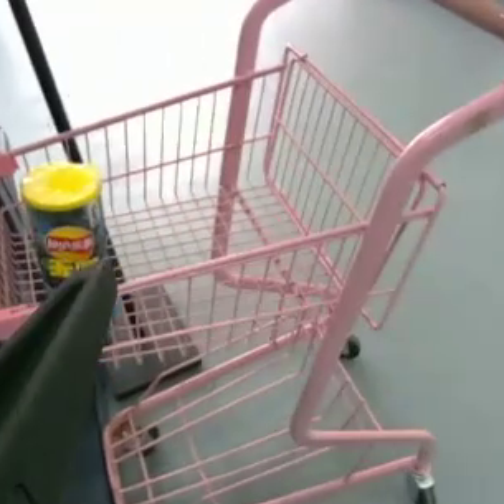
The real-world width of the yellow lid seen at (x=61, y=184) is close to 6.6 cm.
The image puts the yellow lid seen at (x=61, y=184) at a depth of 48.8 cm.
